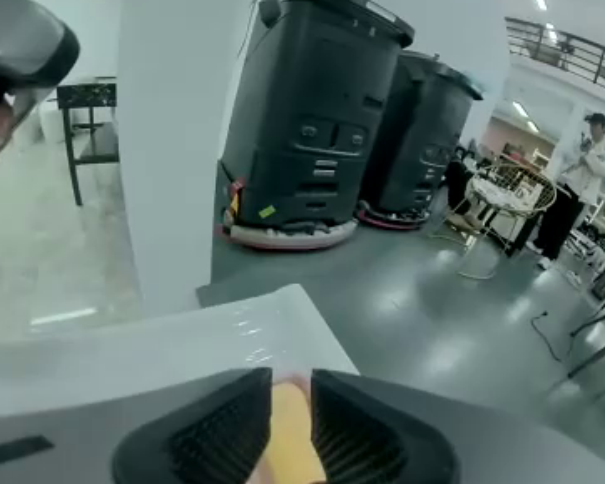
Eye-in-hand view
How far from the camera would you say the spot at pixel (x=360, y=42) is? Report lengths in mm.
736 mm from the camera.
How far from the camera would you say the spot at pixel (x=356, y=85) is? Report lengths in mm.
836 mm from the camera.
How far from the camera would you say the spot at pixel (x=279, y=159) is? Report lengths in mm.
895 mm from the camera.
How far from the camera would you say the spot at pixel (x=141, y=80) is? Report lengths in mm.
415 mm from the camera.
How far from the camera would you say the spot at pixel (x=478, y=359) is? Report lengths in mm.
944 mm from the camera.
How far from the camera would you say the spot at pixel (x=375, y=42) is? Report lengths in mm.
759 mm from the camera.
